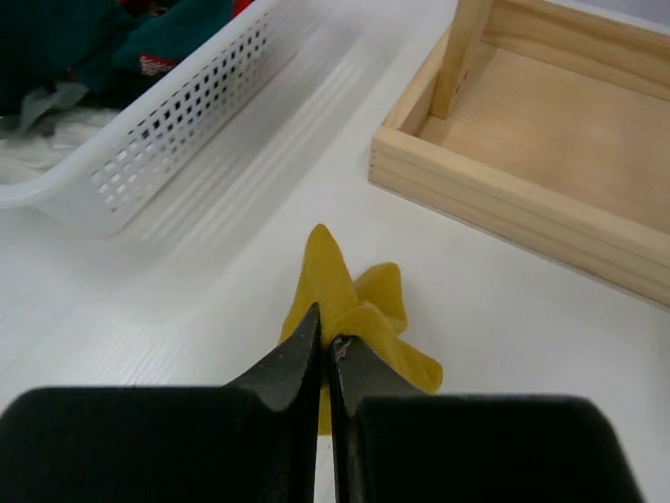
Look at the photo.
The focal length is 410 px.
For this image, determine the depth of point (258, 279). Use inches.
About 11.6 inches.
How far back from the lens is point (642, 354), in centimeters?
About 26.7 centimeters.
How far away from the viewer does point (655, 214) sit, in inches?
About 12.5 inches.
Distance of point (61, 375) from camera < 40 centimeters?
Yes.
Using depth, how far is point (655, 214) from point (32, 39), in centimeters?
About 49.4 centimeters.
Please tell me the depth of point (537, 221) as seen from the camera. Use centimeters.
About 28.1 centimeters.
